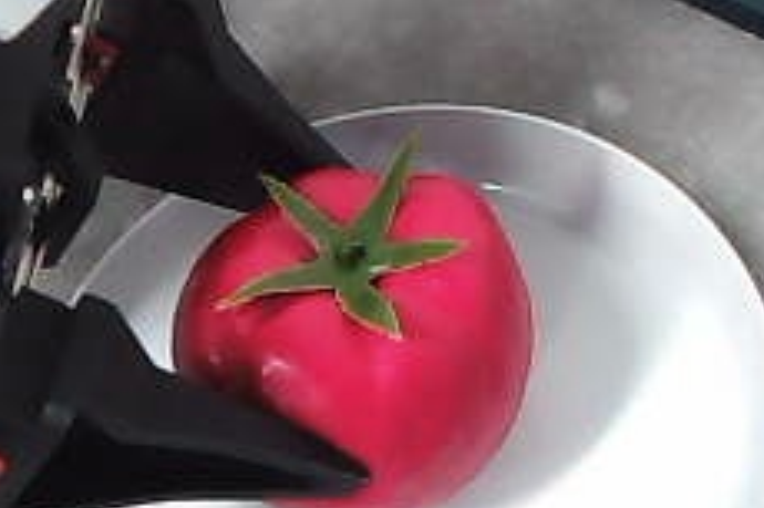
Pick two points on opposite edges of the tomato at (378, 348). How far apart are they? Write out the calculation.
Actual size ≈ 7.4 cm
Opposite edges: (273, 194), (468, 479)
Apparent size = √((468 - 273)² + (479 - 194)²) = 345 px
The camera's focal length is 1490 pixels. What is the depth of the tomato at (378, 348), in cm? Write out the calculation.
Distance from the camera = focal length · actual size / apparent size = 1490 · 7.4 / 345 = 32.0 cm
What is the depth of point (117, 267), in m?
0.399
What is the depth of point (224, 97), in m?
0.325
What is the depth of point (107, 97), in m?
0.325
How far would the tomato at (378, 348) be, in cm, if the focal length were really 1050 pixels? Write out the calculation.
Distance from the camera = focal length · actual size / apparent size = 1050 · 7.4 / 345 = 22.5 cm
